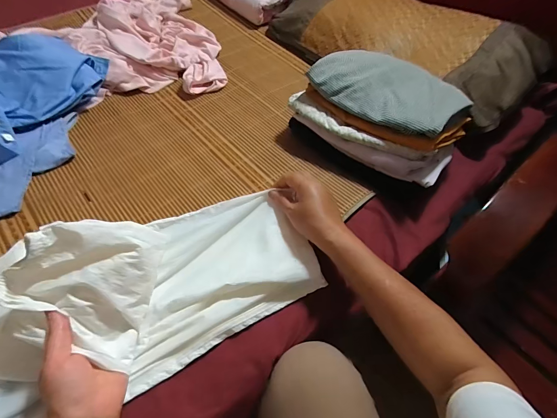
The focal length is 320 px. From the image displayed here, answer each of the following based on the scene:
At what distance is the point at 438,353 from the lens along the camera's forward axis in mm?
345

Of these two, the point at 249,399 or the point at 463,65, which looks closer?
the point at 249,399

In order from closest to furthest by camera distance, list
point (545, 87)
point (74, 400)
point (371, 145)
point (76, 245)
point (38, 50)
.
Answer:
point (74, 400)
point (76, 245)
point (371, 145)
point (38, 50)
point (545, 87)

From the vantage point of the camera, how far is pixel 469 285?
0.457 meters

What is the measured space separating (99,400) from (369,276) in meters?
0.322

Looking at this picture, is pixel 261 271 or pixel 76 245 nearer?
pixel 76 245

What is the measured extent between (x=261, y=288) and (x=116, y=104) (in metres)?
0.558

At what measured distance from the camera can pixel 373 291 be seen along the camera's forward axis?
0.392m

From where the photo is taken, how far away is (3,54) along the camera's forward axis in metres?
0.611

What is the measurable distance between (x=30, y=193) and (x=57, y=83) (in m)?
0.249

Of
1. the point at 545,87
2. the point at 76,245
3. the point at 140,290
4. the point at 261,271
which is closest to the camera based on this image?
the point at 76,245

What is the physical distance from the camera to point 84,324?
355 millimetres

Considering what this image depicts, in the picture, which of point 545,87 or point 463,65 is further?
point 545,87

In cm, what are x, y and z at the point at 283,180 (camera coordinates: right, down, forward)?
(0.7, -4.4, 48.8)

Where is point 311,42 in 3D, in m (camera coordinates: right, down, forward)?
(0.087, -0.435, 0.829)

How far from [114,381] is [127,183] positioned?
1.113 feet

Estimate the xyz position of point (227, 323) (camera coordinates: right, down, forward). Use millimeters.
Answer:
(-66, 148, 409)

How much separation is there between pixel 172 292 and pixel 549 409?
2.067 ft

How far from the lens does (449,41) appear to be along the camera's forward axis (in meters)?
0.729

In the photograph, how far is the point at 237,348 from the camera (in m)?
0.406

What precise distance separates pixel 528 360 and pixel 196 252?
0.587 m

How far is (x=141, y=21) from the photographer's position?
32.52 inches

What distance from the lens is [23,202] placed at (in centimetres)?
51.8
